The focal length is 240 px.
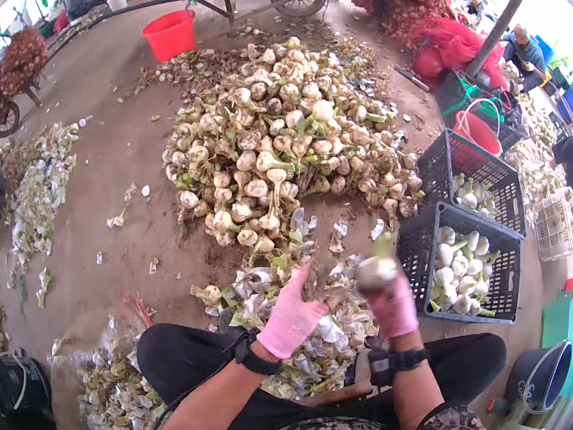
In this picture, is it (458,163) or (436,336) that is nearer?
(436,336)

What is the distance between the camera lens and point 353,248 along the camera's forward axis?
2.383 ft

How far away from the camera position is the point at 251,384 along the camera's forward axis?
24.9 centimetres

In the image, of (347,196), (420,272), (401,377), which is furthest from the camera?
(347,196)

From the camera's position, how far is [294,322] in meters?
0.26

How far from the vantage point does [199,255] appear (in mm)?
708

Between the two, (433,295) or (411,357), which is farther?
(433,295)

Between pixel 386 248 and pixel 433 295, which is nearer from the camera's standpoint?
pixel 433 295

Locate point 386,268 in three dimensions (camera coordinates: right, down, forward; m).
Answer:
(0.159, 0.085, 0.351)

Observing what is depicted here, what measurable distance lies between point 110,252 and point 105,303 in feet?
0.62

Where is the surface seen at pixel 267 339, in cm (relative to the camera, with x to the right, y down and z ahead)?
(-2.2, 14.9, 25.8)

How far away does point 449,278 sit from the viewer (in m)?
0.55

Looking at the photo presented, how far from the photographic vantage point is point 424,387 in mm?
264

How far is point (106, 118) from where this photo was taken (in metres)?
0.89

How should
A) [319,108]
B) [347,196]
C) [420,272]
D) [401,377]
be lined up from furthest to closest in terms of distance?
[347,196], [319,108], [420,272], [401,377]

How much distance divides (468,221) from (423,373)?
48.4 cm

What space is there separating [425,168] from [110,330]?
1275 millimetres

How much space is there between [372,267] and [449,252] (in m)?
0.39

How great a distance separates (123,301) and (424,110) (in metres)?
1.52

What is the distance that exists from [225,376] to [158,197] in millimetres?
692

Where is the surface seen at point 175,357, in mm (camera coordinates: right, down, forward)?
(-157, 204, 269)

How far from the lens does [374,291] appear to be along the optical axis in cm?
35.9

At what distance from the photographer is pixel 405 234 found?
0.70 m
